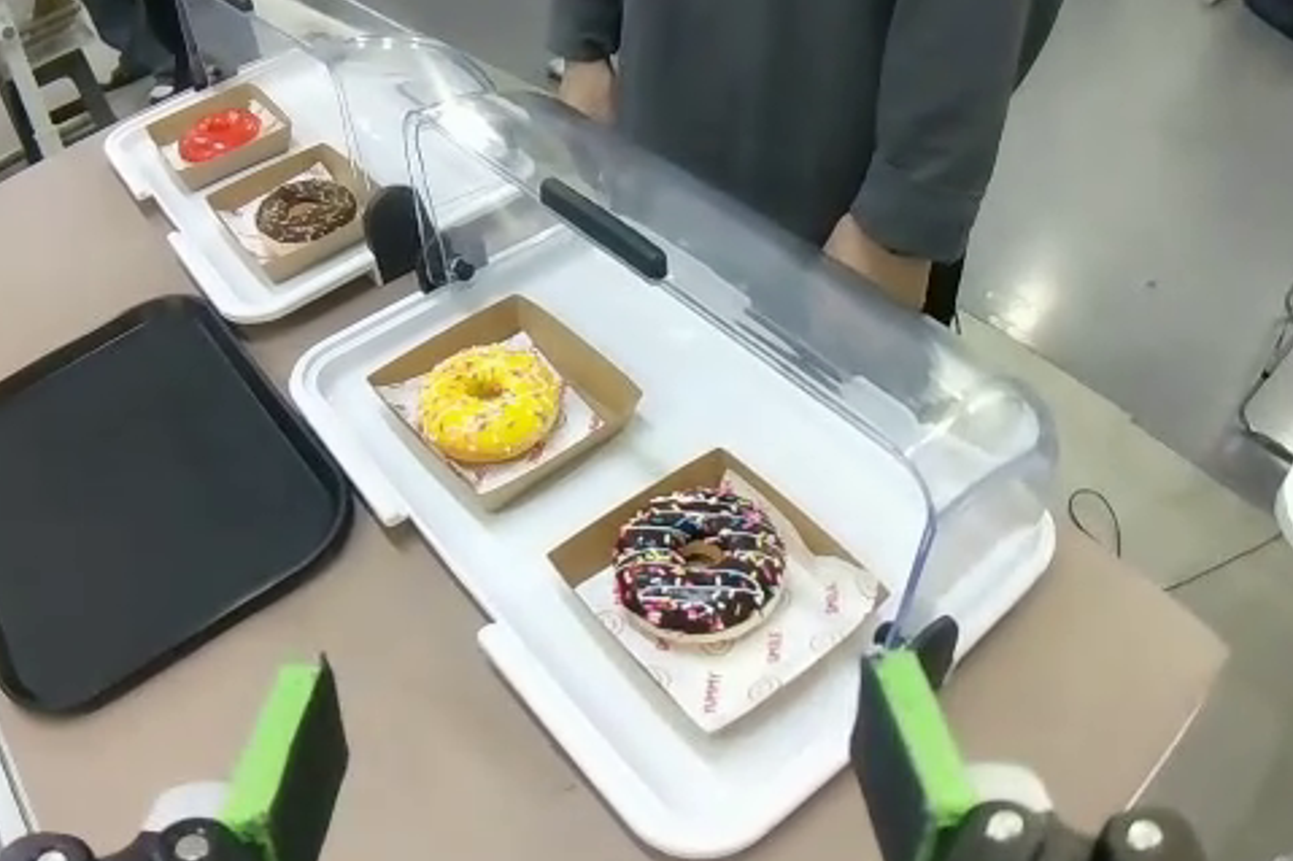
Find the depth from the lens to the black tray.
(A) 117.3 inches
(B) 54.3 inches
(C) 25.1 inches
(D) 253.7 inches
C

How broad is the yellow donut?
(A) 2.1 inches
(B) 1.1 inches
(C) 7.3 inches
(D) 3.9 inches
D

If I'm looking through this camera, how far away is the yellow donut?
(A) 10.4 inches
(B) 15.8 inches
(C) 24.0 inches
C

